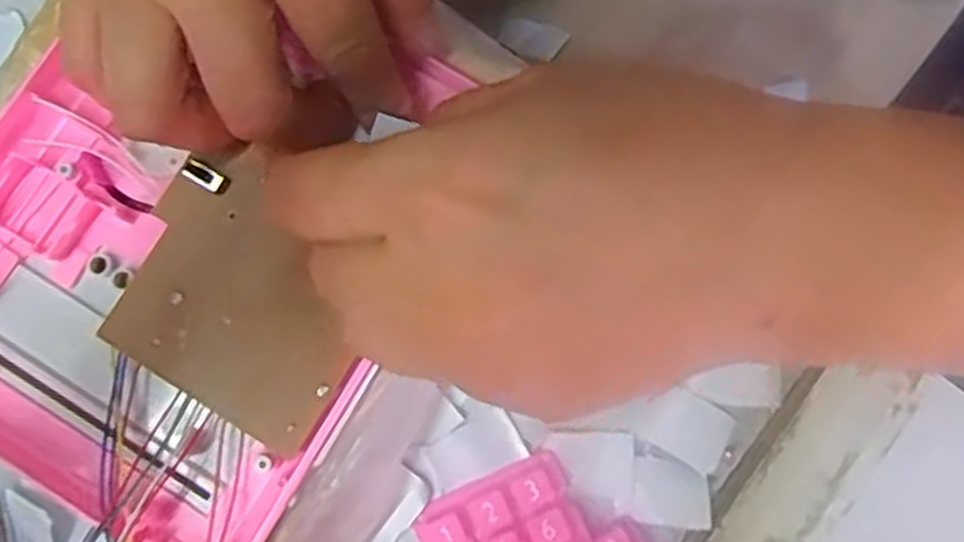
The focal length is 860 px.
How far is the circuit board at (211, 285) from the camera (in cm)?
25.1
